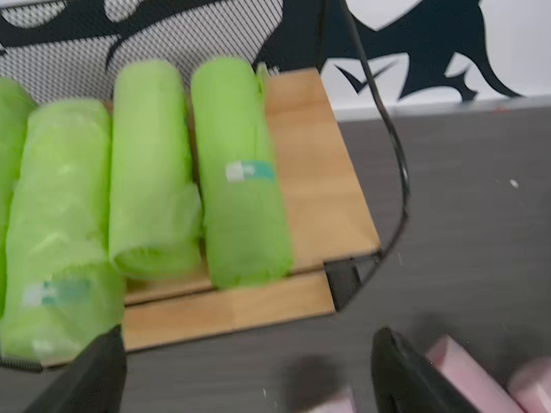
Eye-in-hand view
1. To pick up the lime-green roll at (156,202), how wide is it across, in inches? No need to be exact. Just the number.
2
